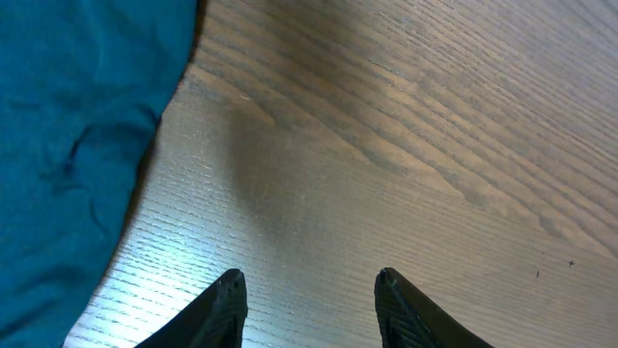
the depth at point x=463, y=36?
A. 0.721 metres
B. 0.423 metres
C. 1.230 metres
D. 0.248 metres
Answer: D
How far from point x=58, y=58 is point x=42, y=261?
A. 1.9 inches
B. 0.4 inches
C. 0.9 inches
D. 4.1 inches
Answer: D
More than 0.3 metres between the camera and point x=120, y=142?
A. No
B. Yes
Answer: A
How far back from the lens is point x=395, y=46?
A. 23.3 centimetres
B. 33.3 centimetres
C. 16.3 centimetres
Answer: A
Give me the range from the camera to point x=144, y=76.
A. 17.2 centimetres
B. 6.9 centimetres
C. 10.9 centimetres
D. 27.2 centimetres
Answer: A
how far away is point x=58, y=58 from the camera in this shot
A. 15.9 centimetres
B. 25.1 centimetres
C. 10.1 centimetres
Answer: A
